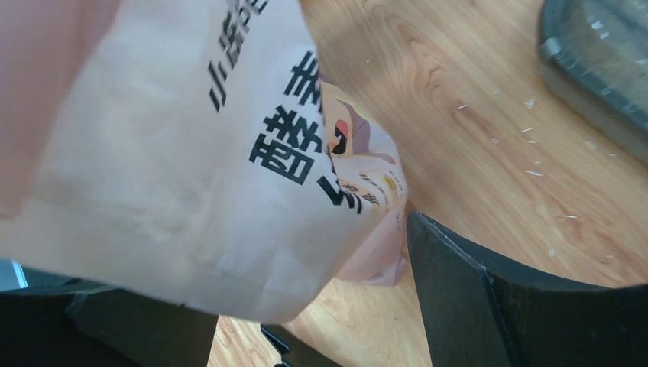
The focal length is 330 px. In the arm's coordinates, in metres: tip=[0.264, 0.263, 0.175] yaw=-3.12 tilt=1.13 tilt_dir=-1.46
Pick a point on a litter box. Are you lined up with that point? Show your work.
Litter box: pixel (592, 40)
Where the gripper would land if it went straight down: (351, 243)
Gap right in the picture ≈ 0.174 m
Gap up in the picture ≈ 0.123 m
Picture right, in the arm's axes = (cos(yaw), sin(yaw)) = (cos(-3.12), sin(-3.12)) = (-1.000, -0.022)
Picture up, in the arm's axes = (-sin(yaw), cos(yaw)) = (0.022, -1.000)
Move = gap right · picture right + gap up · picture up = 0.174 · (-1.000, -0.022) + 0.123 · (0.022, -1.000) = (-0.171, -0.127) m
New position = tip + move = (0.264, 0.263) + (-0.171, -0.127) = (0.093, 0.136) m
Length of the move = √((-0.171)² + (-0.127)²) = 0.213 m
Lined up (within 0.02 m)? 0.213 ≥ 0.02, so no
